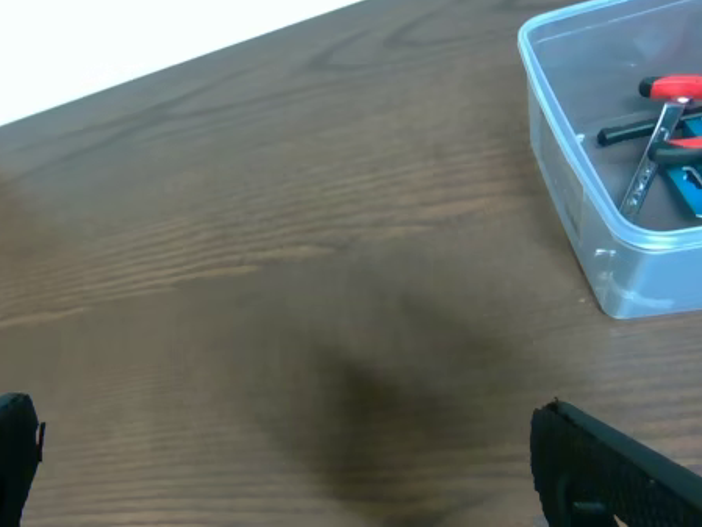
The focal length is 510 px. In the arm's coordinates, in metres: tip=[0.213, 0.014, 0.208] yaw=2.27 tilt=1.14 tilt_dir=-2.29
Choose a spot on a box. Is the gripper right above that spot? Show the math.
Box: at (694, 24)
Spot straight below the gripper: below the image
Offset right in the image ~ 0.224 m
Offset up in the image ~ 0.278 m
Image right, in the arm's axes = (cos(yaw), sin(yaw)) = (cos(2.27), sin(2.27)) = (-0.644, 0.765)
Image up, in the arm's axes = (-sin(yaw), cos(yaw)) = (-0.765, -0.644)
Move = offset right * image right + offset up * image up = 0.224 * (-0.644, 0.765) + 0.278 * (-0.765, -0.644) = (-0.357, -0.008) m
Goal = tip + move = (0.213, 0.014) + (-0.357, -0.008) = (-0.144, 0.006) m
Distance to move = sqrt((-0.357)**2 + (-0.008)**2) = 0.357 m
Lined up (within 0.02 m)? 0.357 >= 0.02, so no
